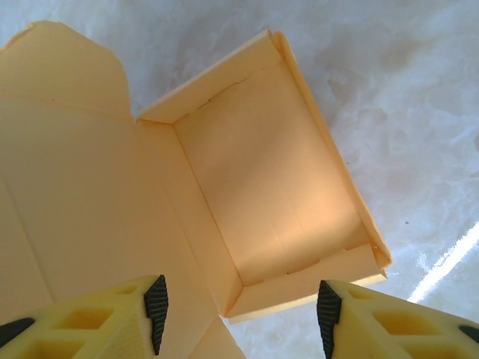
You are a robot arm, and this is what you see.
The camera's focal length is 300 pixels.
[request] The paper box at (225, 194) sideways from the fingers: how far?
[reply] Left 9 mm.
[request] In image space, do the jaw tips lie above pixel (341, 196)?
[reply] No.
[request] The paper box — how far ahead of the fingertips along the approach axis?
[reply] 130 mm.
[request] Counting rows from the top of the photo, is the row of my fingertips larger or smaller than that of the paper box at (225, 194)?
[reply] Larger.
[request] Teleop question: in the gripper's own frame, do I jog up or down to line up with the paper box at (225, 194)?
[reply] Down.
